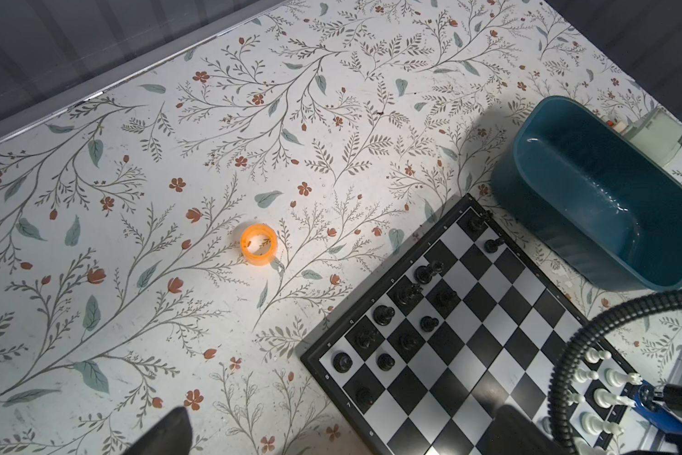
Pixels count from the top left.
In the gripper's camera frame, the direction toward the floral printed tabletop covering is up.
The forward distance from the fingertips along the gripper's axis to the floral printed tabletop covering is 290 mm.
In the left-right direction, the floral printed tabletop covering is displaced from the claw by 222 mm to the left.
